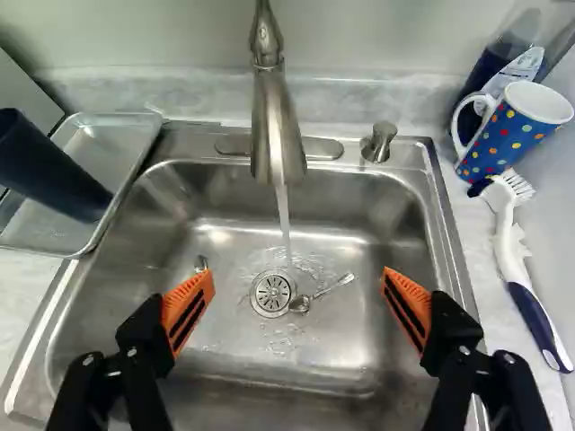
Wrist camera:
Question: What's the as-the-crow-flies distance from the brush to the drain (centimeters)? No need to be exact. Use a full sentence.
Answer: From the brush to the drain it is 45 cm.

Question: the depth at the steel sink (centimeters)? No need to be exact. Use a full sentence.
Answer: Along the camera's viewing axis, the steel sink is 42 cm out.

Question: Tell me how far into the scene the spoon sits, measured from the camera. Answer in centimeters. No need to be exact. Use a full sentence.
Answer: The depth at the spoon is 51 cm.

Question: Depth check: which is nearer the camera, the faucet or the cup? Use a full sentence.
Answer: Of the faucet and the cup, the lower depth value goes to the faucet.

